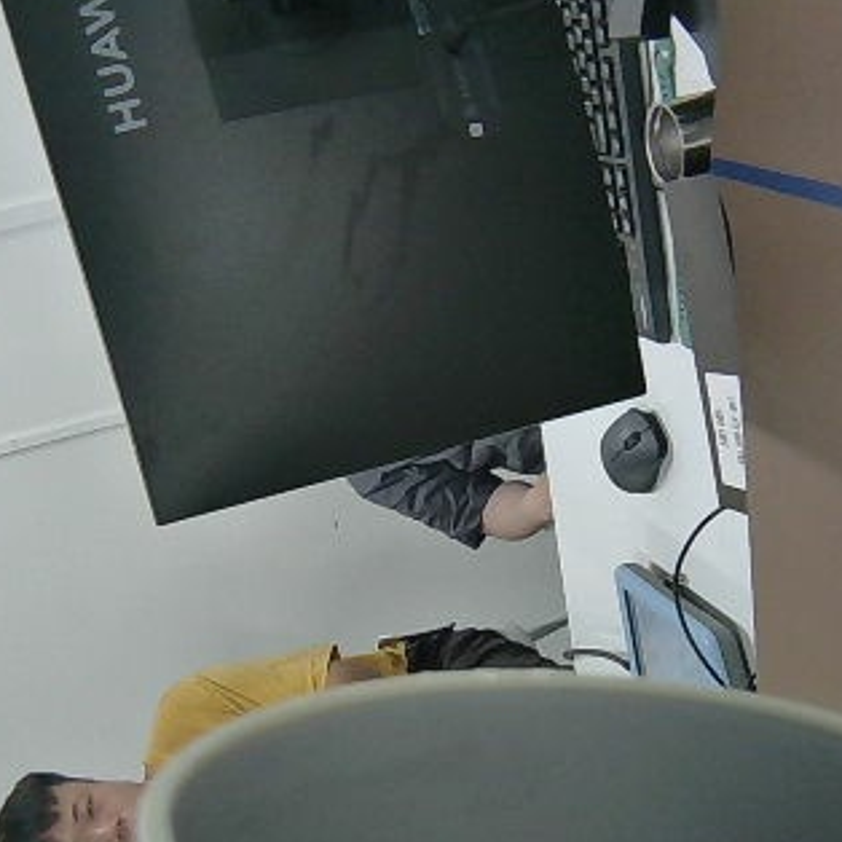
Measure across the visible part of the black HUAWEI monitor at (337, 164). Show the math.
True size ≈ 31.2 cm
Edges: (73, 237), (577, 99)
Size in pixels = √((577 - 73)² + (237 - 99)²) = 523 px
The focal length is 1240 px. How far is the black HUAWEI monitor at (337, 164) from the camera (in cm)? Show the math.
Distance = focal length · true size / size in pixels = 1240 · 31.2 / 523 = 74.0 cm
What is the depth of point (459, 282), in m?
0.741
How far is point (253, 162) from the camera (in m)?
0.701
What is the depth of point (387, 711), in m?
0.148
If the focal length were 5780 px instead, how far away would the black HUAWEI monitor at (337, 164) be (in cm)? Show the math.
Distance = focal length · true size / size in pixels = 5780 · 31.2 / 523 = 344.8 cm
